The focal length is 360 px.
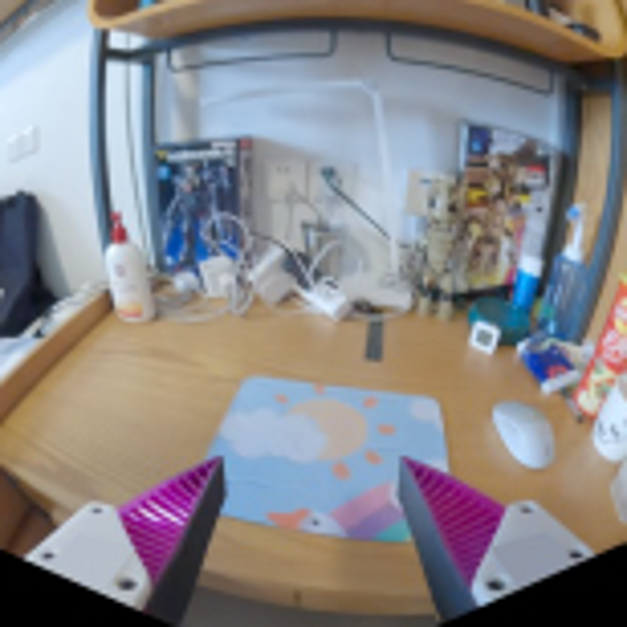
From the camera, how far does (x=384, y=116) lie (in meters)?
0.583

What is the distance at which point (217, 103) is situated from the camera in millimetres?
619

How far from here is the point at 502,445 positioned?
37.1 centimetres

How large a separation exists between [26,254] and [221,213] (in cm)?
74.0

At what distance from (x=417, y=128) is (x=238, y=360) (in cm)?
52.2

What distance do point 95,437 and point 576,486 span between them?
59.8 cm

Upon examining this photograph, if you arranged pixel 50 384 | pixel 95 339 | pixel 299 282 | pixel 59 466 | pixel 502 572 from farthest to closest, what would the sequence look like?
pixel 299 282 → pixel 95 339 → pixel 50 384 → pixel 59 466 → pixel 502 572

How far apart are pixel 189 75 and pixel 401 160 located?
1.568 feet

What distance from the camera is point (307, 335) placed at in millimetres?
589

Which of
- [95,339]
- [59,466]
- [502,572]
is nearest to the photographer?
[502,572]

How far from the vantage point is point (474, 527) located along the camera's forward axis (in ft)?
0.290

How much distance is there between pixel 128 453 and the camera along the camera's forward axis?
35.3cm

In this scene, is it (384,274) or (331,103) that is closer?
(331,103)

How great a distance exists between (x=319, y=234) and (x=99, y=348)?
47.3cm

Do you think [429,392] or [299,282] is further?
[299,282]

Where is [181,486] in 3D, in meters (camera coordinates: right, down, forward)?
(-0.051, 0.066, 0.118)

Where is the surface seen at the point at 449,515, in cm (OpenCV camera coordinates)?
(4.6, 6.7, 9.9)

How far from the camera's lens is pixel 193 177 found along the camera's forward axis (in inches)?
26.06

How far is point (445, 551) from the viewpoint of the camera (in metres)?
0.079

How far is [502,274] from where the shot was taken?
663mm

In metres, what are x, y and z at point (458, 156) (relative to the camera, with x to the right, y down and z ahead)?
(0.278, -0.303, 0.598)

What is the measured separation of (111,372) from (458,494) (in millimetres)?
522

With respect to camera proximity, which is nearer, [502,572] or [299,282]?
[502,572]
